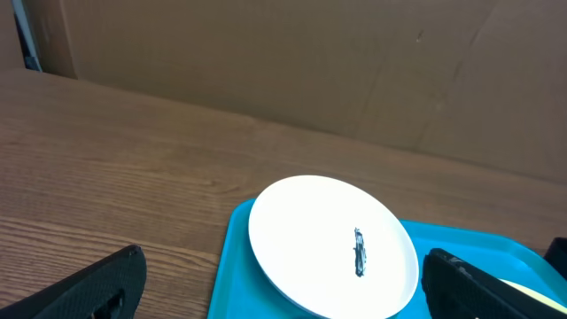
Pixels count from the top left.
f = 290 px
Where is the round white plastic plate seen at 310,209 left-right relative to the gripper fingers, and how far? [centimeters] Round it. 3 centimeters to the right or so.
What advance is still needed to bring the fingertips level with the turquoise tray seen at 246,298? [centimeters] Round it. It's 11 centimeters.
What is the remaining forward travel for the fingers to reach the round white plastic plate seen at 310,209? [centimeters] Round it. Approx. 22 centimeters.
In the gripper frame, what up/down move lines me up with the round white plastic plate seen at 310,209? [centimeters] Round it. Move 14 centimeters down.
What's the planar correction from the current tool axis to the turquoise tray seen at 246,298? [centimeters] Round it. The gripper should go 3 centimeters to the left and 15 centimeters down.
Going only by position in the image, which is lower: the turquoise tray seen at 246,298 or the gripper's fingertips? In the image, the turquoise tray seen at 246,298 appears lower than the gripper's fingertips.
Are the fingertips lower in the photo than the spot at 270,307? No.
